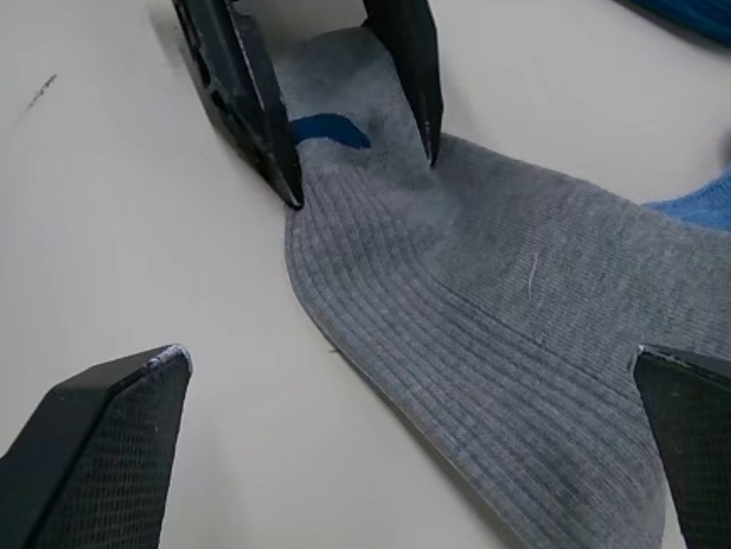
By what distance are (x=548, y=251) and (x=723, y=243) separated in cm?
4.2

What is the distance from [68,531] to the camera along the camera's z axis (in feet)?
0.200

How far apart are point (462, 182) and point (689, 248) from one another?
0.066 metres

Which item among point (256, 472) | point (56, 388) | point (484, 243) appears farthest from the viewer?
point (484, 243)

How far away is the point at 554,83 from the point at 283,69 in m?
0.096

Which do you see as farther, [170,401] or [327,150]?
[327,150]

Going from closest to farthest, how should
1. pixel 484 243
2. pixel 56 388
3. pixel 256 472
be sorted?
pixel 56 388 → pixel 256 472 → pixel 484 243

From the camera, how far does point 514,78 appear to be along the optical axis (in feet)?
0.752

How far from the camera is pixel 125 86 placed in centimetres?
19.0

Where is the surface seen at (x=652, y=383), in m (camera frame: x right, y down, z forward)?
(0.043, 0.016, 0.099)

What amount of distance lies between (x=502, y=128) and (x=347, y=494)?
12.7 cm

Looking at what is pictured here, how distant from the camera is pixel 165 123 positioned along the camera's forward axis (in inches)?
7.39

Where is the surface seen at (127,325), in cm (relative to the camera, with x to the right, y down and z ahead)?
(-5.8, 1.3, 15.9)

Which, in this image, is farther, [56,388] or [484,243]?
[484,243]

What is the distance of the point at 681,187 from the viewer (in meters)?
0.223

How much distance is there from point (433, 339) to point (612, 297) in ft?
0.151

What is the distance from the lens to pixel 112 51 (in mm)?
195

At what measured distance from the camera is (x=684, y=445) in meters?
0.089

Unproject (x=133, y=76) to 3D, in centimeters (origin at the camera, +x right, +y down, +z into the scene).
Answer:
(-6.8, -5.8, 19.3)

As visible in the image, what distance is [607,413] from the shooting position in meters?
0.154

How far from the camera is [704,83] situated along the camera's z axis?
25.7cm

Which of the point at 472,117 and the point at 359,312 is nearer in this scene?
the point at 359,312

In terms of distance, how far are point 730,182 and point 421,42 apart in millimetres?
109
